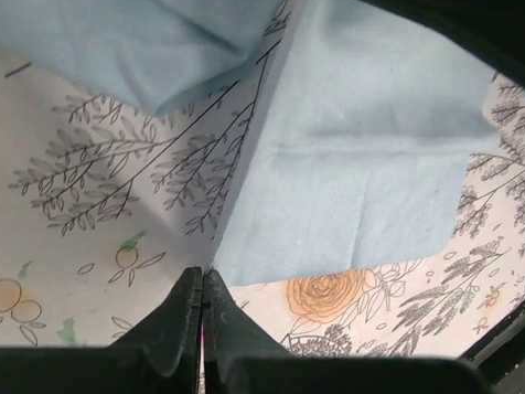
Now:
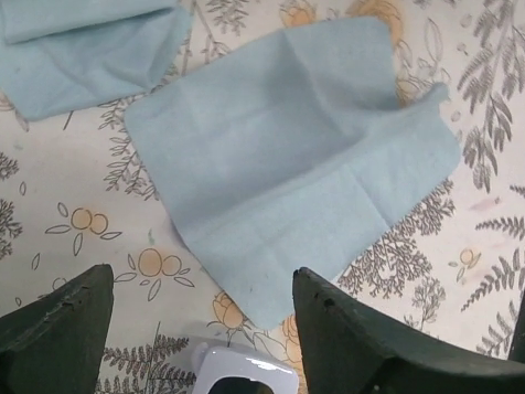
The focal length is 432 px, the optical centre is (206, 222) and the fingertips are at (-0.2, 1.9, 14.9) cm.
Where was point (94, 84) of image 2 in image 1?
[87, 57]
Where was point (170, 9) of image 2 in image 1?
[237, 51]
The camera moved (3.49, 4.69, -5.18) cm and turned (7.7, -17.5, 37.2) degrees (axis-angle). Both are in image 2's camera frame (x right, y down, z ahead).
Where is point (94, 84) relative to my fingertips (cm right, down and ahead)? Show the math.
In image 1: (87, 57)
Lens distortion: small
Without the rotation = (87, 57) rotated by (-7.7, 17.5, -37.2) degrees = (164, 181)
Parallax in y = 181 - 84 = 97 px
Pixels from centre = 181 - 222 = -41 px
Depth = (focal length · move down - pixels from centre · move ahead) / parallax = (432 · 4.69 - (-41) · (-5.18)) / 97 = (2026.08 - 212.38) / 97 = 1813.7 / 97 = 18.7 cm
Right of the camera = (x - centre x) · depth / focal length = (94 - 206) · 18.7 / 432 = -4.8 cm
Down from the camera = (y - centre y) · depth / focal length = (84 - 222) · 18.7 / 432 = -6.0 cm
From the fingertips = (right, down, depth) - fingertips = (-4.8, -6.0, 18.7) - (-0.2, 1.9, 14.9) = (-4.6, -7.9, 3.8) cm
If I closed now, would that point be between the fingertips? no
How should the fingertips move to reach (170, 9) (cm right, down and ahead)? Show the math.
In image 1: (237, 51)
Lens distortion: small
Without the rotation = (237, 51) rotated by (-7.7, 17.5, -37.2) degrees = (269, 82)
Parallax in x = 269 - 170 = 99 px
Pixels from centre = 269 - 206 = 63 px
Depth = (focal length · move right - pixels from centre · move ahead) / parallax = (432 · 3.49 - 63 · (-5.18)) / 99 = (1507.68 - (-326.34)) / 99 = 1834.02 / 99 = 18.5 cm
Right of the camera = (x - centre x) · depth / focal length = (170 - 206) · 18.5 / 432 = -1.5 cm
Down from the camera = (y - centre y) · depth / focal length = (9 - 222) · 18.5 / 432 = -9.1 cm
From the fingertips = (right, down, depth) - fingertips = (-1.5, -9.1, 18.5) - (-0.2, 1.9, 14.9) = (-1.3, -11.0, 3.6) cm
If I closed now, would that point be between the fingertips? no
